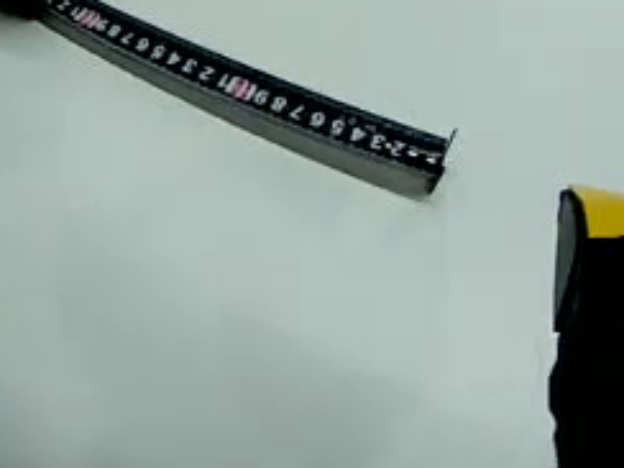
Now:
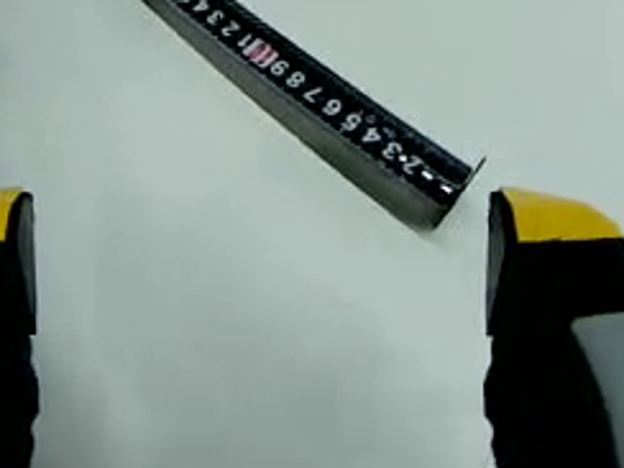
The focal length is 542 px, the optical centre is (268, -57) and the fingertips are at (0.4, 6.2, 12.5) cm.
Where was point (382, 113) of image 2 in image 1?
[360, 114]
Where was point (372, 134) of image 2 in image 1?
[357, 133]
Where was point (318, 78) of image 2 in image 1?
[298, 98]
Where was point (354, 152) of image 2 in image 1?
[348, 151]
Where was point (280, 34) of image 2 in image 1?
[253, 68]
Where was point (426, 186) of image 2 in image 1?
[414, 162]
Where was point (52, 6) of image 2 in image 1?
[22, 83]
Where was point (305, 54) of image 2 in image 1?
[282, 81]
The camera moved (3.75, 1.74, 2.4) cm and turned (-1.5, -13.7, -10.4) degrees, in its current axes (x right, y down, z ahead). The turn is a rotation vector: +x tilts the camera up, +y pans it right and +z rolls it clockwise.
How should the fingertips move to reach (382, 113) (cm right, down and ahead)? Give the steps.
Match in image 1: (360, 114)
Lens distortion: small
With the camera's turn undone = (360, 114) rotated by (1.5, 13.7, 10.4) degrees = (465, 136)
Shift in x = 465 - 382 = 83 px
Pixels from centre = 465 - 268 = 197 px
Depth = (focal length * move right - pixels from centre * move ahead) / shift = (542 * 3.75 - 197 * 2.4) / 83 = (2032.5 - 472.8) / 83 = 1559.7 / 83 = 18.8 cm
Right of the camera ≈ 4.1 cm
Down from the camera ≈ 6.2 cm
From the fingertips = (right, down, depth) - fingertips = (4.1, 6.2, 18.8) - (0.4, 6.2, 12.5) = (3.7, 0.0, 6.3) cm
Would the fingertips close on that exact spot? no
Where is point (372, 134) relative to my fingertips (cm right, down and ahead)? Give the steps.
Match in image 1: (357, 133)
Lens distortion: small
With the camera's turn undone = (357, 133) rotated by (1.5, 13.7, 10.4) degrees = (458, 154)
Shift in x = 458 - 372 = 86 px
Pixels from centre = 458 - 268 = 190 px
Depth = (focal length * move right - pixels from centre * move ahead) / shift = (542 * 3.75 - 190 * 2.4) / 86 = (2032.5 - 456) / 86 = 1576.5 / 86 = 18.3 cm
Right of the camera ≈ 3.7 cm
Down from the camera ≈ 6.8 cm
From the fingertips = (right, down, depth) - fingertips = (3.7, 6.8, 18.3) - (0.4, 6.2, 12.5) = (3.3, 0.6, 5.8) cm
Would the fingertips close on that exact spot? no
